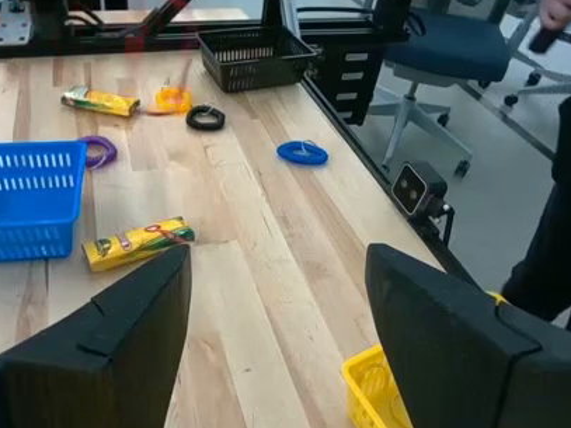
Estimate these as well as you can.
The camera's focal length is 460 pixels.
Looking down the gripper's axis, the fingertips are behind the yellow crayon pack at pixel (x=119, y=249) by 26 cm.
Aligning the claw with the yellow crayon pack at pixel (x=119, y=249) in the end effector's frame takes 12 cm left and 14 cm down.
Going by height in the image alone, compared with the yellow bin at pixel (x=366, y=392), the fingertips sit higher.
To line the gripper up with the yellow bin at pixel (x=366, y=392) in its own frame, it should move 7 cm right and 18 cm down.
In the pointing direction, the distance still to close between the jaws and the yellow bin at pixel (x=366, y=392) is 14 cm.
